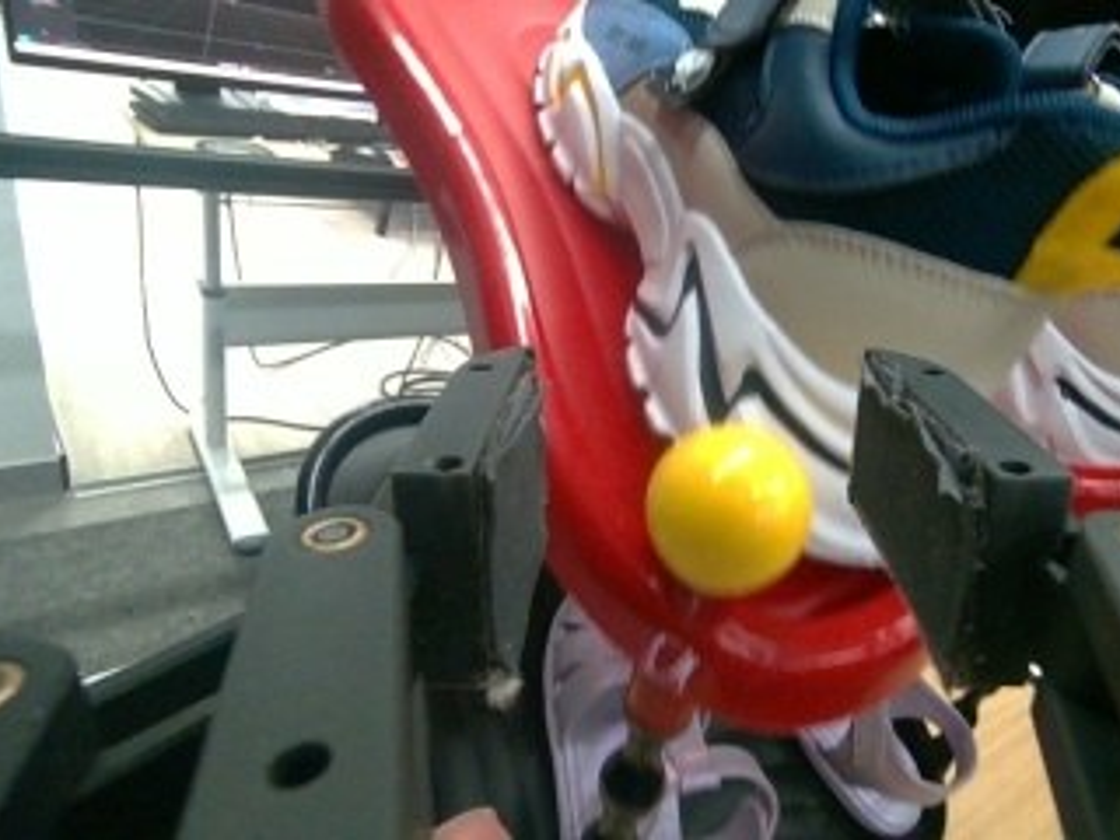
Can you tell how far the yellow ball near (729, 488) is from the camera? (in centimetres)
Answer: 13.4 centimetres.
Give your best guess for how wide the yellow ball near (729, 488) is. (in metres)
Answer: 0.030 metres.
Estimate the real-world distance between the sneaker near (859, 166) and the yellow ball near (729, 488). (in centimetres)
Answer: 6.5 centimetres.
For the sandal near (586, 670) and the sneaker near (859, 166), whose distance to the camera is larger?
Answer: The sandal.
